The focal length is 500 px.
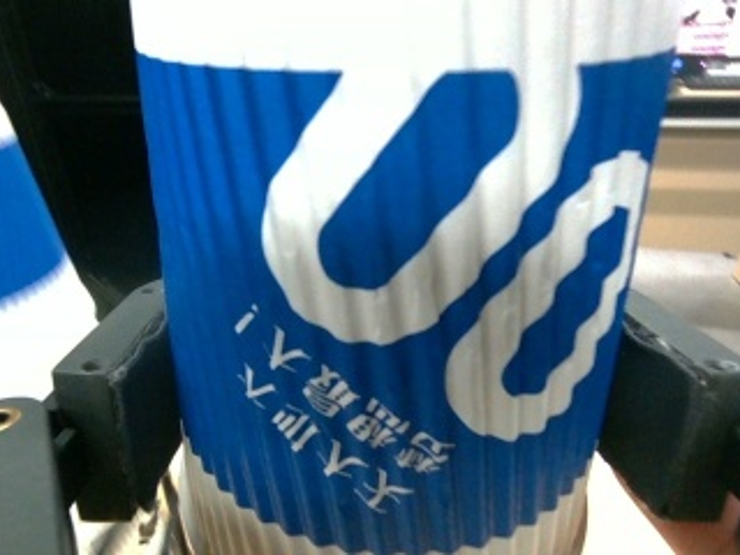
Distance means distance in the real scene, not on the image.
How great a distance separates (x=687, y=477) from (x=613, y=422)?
0.54 inches

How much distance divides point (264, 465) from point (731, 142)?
66.08 inches

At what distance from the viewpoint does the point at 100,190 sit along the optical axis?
1.34 metres

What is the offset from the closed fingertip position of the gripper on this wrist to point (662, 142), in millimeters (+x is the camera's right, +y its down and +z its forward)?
(784, -372, 1290)

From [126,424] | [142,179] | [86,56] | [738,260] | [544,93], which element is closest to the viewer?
[544,93]

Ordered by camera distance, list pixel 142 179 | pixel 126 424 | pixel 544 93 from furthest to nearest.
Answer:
1. pixel 142 179
2. pixel 126 424
3. pixel 544 93

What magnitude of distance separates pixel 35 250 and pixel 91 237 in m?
1.41

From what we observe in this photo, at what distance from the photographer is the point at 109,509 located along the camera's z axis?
6.8cm

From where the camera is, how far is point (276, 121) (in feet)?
0.14

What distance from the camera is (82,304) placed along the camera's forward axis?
0.19 metres

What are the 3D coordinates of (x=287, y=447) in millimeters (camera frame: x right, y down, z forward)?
(-10, 20, 58)

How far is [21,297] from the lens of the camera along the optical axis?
16.9cm

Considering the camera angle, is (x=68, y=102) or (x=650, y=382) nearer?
(x=650, y=382)

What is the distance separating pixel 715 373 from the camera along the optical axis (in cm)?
6.6

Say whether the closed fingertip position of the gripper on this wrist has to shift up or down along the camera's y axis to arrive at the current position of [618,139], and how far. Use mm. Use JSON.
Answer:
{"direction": "up", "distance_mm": 20}

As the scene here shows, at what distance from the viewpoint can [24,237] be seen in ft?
0.56

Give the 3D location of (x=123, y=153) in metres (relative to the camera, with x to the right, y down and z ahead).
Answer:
(-0.657, -0.330, 1.293)

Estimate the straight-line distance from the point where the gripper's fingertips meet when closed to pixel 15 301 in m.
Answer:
0.14

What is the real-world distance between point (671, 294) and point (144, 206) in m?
1.83

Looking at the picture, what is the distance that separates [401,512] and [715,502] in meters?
0.05

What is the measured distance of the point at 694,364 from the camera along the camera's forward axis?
0.223 ft

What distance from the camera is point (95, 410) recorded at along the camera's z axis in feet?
0.21

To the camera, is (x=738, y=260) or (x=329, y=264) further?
(x=738, y=260)

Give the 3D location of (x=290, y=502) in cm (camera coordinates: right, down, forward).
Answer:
(-1.0, 2.8, 6.1)

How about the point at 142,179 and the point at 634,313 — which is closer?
the point at 634,313

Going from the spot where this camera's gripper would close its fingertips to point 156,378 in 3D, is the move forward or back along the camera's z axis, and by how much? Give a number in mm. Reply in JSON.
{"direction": "back", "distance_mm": 40}
